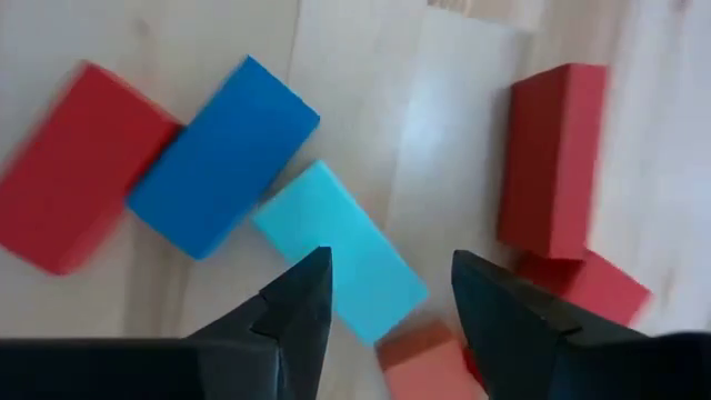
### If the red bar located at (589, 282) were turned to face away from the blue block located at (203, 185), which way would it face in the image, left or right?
Right

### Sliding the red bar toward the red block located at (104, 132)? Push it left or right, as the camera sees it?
Left

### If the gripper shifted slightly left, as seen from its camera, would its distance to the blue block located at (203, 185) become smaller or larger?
Smaller

